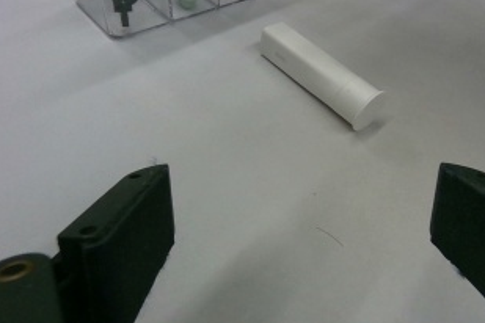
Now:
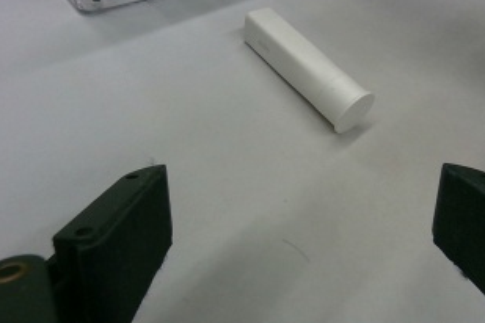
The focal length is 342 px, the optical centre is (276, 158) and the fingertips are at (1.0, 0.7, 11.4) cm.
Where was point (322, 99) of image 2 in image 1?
[338, 101]
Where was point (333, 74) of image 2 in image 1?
[347, 77]
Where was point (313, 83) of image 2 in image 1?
[329, 87]
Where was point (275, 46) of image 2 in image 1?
[291, 56]
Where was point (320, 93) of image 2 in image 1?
[336, 95]
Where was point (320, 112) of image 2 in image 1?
[338, 112]
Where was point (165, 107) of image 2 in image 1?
[196, 117]
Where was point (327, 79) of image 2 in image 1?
[342, 82]
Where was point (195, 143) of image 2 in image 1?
[224, 147]
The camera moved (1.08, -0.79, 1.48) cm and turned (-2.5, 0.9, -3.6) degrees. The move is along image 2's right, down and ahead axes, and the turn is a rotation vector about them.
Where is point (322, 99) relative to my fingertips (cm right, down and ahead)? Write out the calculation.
In image 1: (338, 101)
Lens distortion: small
Without the rotation = (338, 101) rotated by (2.5, -0.9, 3.6) degrees = (337, 90)
Parallax in x = 337 - 322 = 15 px
Pixels from centre = 337 - 276 = 61 px
Depth = (focal length · move right - pixels from centre · move ahead) / parallax = (342 · 1.08 - 61 · 1.48) / 15 = (369.36 - 90.28) / 15 = 279.08 / 15 = 18.6 cm
Right of the camera = (x - centre x) · depth / focal length = (322 - 276) · 18.6 / 342 = 2.5 cm
Down from the camera = (y - centre y) · depth / focal length = (99 - 158) · 18.6 / 342 = -3.2 cm
From the fingertips = (right, down, depth) - fingertips = (2.5, -3.2, 18.6) - (1.0, 0.7, 11.4) = (1.5, -3.9, 7.2) cm
Would closing now pinch that exact spot? no
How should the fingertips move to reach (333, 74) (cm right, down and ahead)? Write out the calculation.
In image 1: (347, 77)
Lens distortion: small
Without the rotation = (347, 77) rotated by (2.5, -0.9, 3.6) degrees = (348, 66)
Parallax in x = 348 - 333 = 15 px
Pixels from centre = 348 - 276 = 72 px
Depth = (focal length · move right - pixels from centre · move ahead) / parallax = (342 · 1.08 - 72 · 1.48) / 15 = (369.36 - 106.56) / 15 = 262.8 / 15 = 17.5 cm
Right of the camera = (x - centre x) · depth / focal length = (333 - 276) · 17.5 / 342 = 2.9 cm
Down from the camera = (y - centre y) · depth / focal length = (74 - 158) · 17.5 / 342 = -4.3 cm
From the fingertips = (right, down, depth) - fingertips = (2.9, -4.3, 17.5) - (1.0, 0.7, 11.4) = (1.9, -5.0, 6.1) cm
Would closing now pinch that exact spot? no
